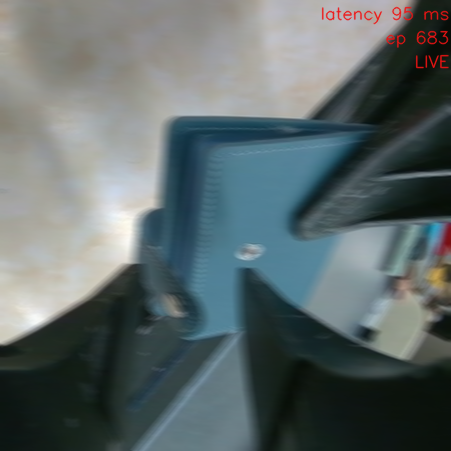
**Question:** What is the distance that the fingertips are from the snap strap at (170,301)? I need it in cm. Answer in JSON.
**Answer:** {"estimate_cm": 2.0}

